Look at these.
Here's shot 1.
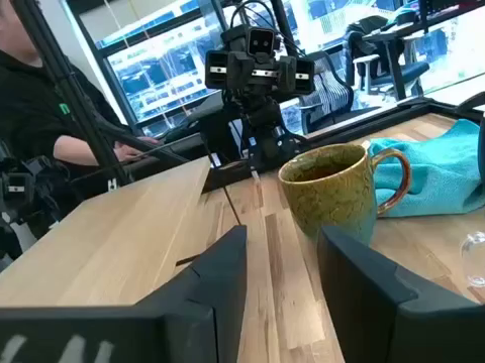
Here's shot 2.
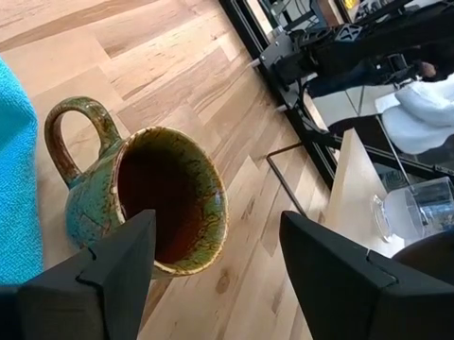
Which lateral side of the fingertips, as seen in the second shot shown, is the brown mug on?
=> left
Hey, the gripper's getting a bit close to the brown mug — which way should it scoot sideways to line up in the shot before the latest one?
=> right
